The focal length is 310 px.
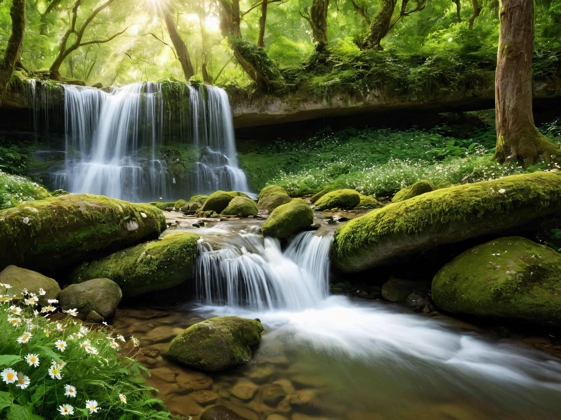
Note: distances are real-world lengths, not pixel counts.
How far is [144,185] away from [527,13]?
39.8ft

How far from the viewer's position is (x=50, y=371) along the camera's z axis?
1434 millimetres

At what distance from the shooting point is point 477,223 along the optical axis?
4253 mm

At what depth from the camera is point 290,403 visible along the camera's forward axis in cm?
259

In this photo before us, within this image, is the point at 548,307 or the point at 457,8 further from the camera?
the point at 457,8

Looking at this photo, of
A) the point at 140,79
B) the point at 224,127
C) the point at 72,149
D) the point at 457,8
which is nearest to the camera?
the point at 72,149

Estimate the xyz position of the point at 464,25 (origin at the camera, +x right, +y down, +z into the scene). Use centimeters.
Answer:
(788, -802, 1437)

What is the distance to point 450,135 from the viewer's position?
14.6 meters

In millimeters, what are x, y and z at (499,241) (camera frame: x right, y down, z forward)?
(2761, 397, 4287)

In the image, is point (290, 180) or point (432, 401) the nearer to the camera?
point (432, 401)

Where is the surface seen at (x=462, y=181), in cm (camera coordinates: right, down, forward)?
(440, -70, 812)

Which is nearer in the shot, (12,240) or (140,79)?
(12,240)

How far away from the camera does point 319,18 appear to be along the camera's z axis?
15.4m

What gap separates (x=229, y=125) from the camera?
14.4m

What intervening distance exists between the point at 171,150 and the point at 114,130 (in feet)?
7.92

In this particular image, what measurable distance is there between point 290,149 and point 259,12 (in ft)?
35.9

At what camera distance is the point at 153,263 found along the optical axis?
422 centimetres

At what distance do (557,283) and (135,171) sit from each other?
12173 millimetres

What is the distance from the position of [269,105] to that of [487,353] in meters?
12.7

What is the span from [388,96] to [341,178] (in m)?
5.29

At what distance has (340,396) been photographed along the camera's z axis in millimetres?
2745

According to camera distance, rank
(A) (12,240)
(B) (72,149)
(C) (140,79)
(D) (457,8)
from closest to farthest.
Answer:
(A) (12,240), (B) (72,149), (D) (457,8), (C) (140,79)

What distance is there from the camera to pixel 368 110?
15094 mm
